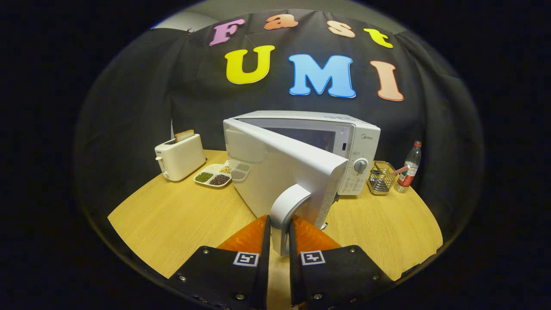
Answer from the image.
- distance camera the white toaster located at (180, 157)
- 445 mm
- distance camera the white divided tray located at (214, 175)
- 496 mm
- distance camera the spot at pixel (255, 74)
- 640 mm
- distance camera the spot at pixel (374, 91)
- 523 mm
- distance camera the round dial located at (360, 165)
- 320 mm
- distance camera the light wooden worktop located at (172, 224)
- 274 mm
